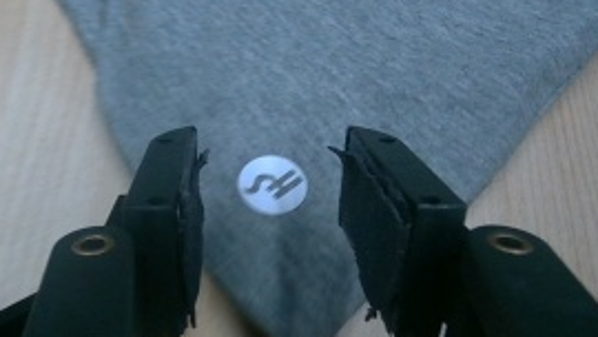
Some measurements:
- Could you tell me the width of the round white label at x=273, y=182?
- 0.7 in.
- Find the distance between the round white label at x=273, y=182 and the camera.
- 5.0 in.
